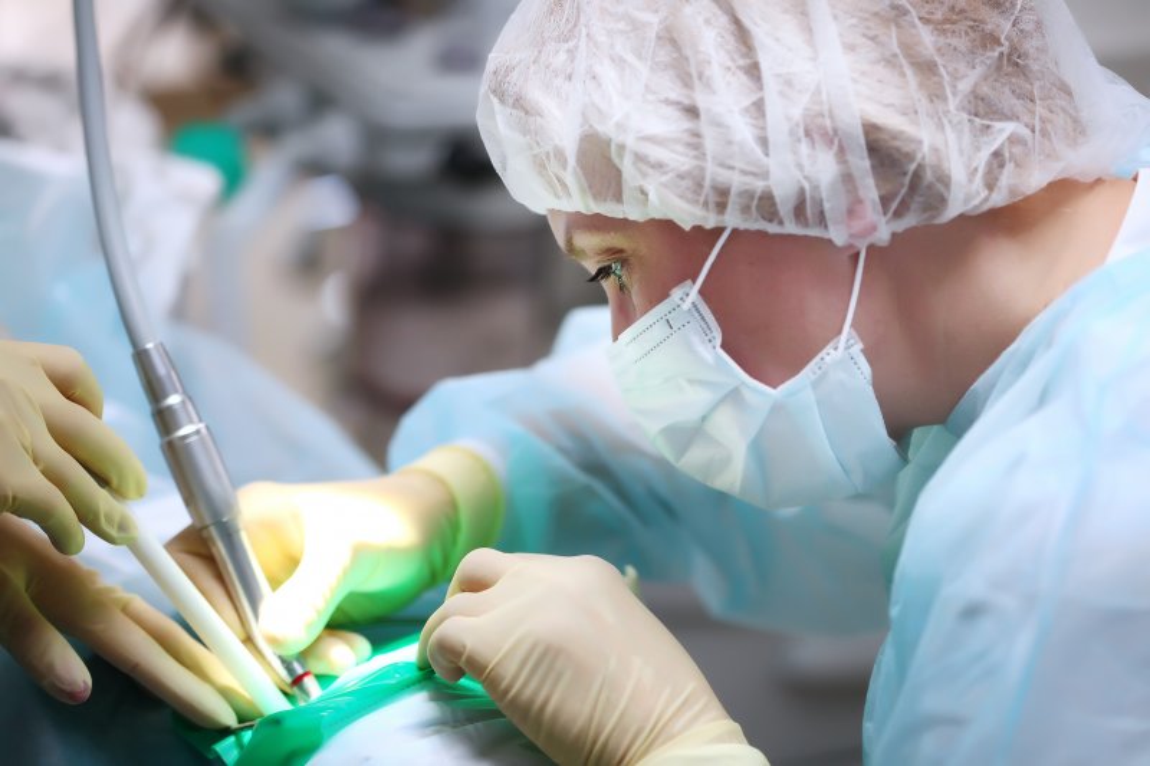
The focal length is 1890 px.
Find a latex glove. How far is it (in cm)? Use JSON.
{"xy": [352, 548], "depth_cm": 73.5}
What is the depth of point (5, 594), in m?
0.658
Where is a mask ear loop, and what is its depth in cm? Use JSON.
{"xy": [853, 301], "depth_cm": 68.4}
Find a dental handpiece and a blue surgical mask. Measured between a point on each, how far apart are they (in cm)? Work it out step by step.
Dental handpiece: at (213, 503), depth ~ 69.1 cm
Blue surgical mask: at (749, 411), depth ~ 70.2 cm
Offset in the image plane ~ 20.0 cm
Depth offset = 70.2 - 69.1 = 1.1 cm
Total distance = sqrt(offset in the image plane**2 + depth offset**2) = sqrt(20.0**2 + 1.1**2) = 20.0 cm
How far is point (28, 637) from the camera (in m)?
0.657
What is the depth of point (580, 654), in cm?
63.6
